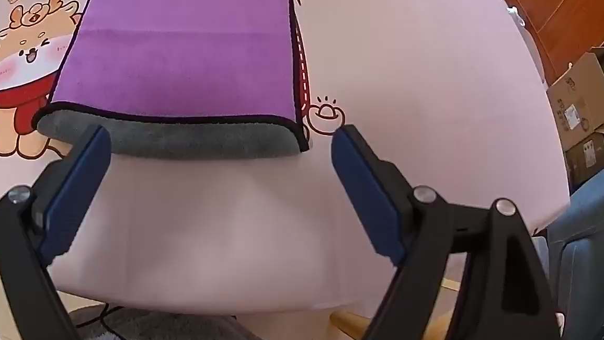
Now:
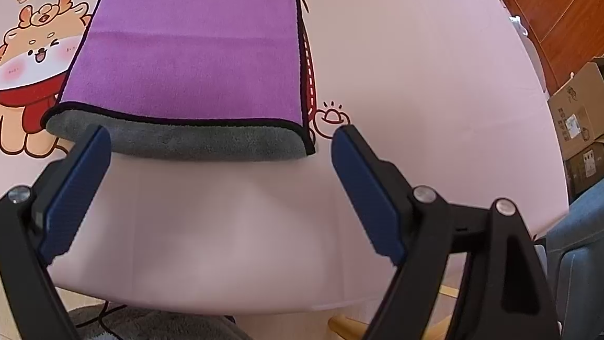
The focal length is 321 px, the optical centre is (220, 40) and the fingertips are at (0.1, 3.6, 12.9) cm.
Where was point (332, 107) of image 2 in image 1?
[327, 102]
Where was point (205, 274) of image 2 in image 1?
[204, 274]
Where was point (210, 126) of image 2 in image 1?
[201, 124]
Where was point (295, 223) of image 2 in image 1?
[289, 221]
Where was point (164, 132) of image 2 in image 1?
[155, 130]
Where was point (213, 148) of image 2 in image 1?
[203, 146]
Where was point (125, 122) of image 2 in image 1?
[115, 121]
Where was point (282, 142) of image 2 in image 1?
[274, 138]
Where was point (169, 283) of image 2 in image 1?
[168, 283]
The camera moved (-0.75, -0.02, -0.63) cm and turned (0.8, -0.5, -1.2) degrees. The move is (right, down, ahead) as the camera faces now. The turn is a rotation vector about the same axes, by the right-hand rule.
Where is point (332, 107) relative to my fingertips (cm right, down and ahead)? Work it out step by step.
Same point in image 1: (327, 102)
Lens distortion: small
Without the rotation = (327, 102) rotated by (-0.8, 0.5, 1.2) degrees = (329, 109)
Parallax in x = 329 - 332 = -3 px, too small to triangulate
Estimated depth: about 34.3 cm
Right of the camera: about 12.7 cm
Down from the camera: about 7.7 cm
Offset = (right, down, depth) - fingertips = (12.7, 7.7, 34.3) - (0.1, 3.6, 12.9) = (12.6, 4.1, 21.4) cm
If I closed now, would that point be between the fingertips? no
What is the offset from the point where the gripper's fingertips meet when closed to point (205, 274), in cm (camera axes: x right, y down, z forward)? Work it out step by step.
Same point in image 1: (204, 274)
Lens distortion: too large to triangulate
Estimated depth: about 23.8 cm
Right of the camera: about -1.5 cm
Down from the camera: about 21.7 cm
Offset = (right, down, depth) - fingertips = (-1.5, 21.7, 23.8) - (0.1, 3.6, 12.9) = (-1.6, 18.1, 10.9) cm
If I closed now, would that point be between the fingertips? no
